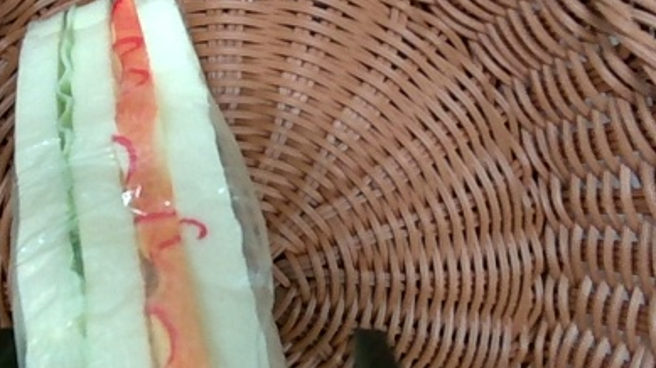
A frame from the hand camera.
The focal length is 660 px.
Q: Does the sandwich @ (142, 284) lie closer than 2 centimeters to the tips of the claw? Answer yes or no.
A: no
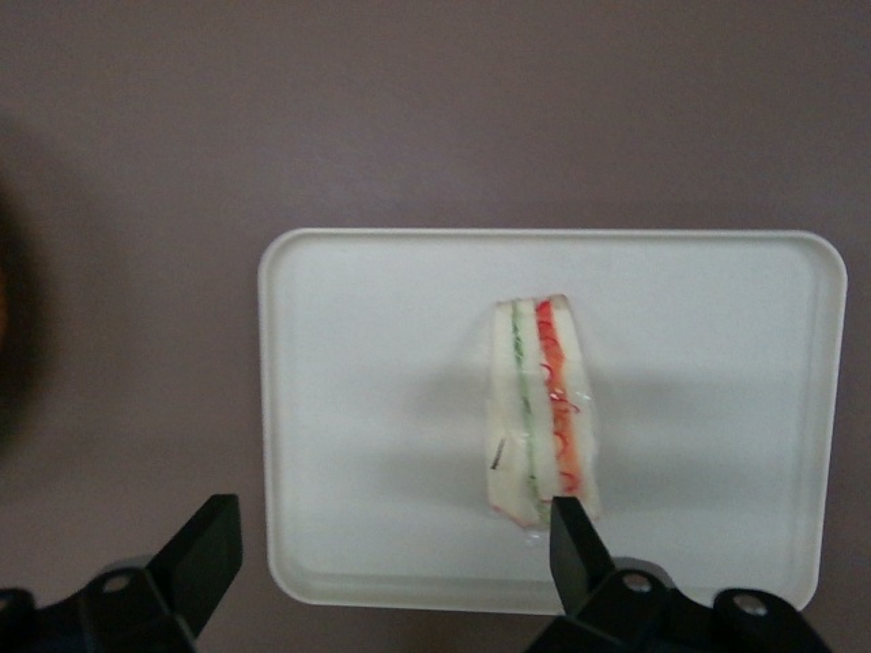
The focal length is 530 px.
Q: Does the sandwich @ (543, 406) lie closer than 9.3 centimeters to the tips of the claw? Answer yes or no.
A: no
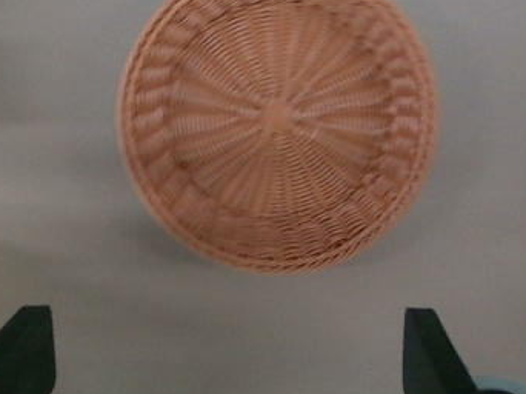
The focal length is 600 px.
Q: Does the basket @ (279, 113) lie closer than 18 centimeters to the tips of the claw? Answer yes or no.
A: no
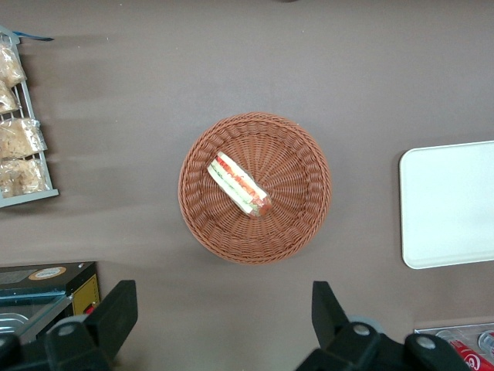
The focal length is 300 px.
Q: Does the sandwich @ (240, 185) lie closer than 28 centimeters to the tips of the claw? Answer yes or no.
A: no
